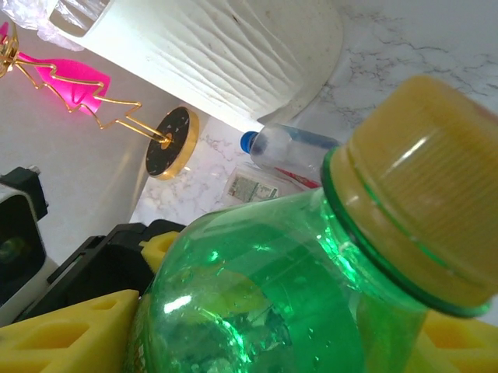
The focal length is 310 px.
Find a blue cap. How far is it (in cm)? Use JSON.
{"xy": [247, 141], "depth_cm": 39.5}
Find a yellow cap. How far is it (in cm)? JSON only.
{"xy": [424, 186], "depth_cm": 5.4}
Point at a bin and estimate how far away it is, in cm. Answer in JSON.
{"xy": [218, 54], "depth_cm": 30.8}
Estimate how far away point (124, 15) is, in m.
0.26
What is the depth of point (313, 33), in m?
0.34
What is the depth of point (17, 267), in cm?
12.2
